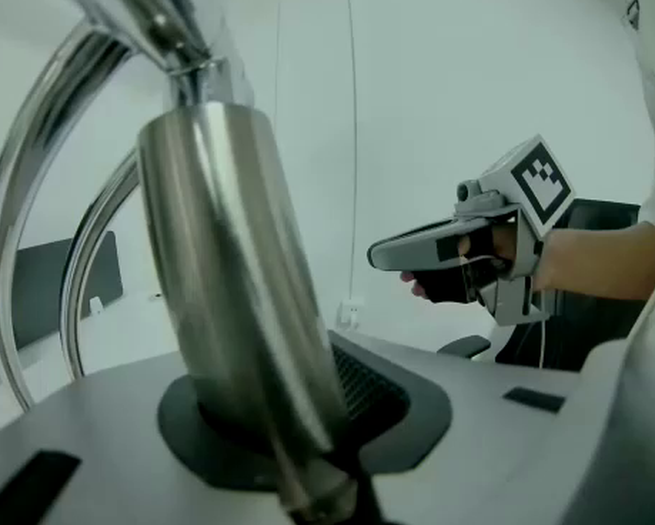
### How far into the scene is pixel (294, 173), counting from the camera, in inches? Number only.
28.5

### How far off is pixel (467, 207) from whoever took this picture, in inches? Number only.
7.8

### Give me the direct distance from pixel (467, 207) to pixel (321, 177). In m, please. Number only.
0.608

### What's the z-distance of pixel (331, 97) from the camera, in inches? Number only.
25.4

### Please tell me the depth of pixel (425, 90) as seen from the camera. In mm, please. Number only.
626

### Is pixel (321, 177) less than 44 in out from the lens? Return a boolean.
True

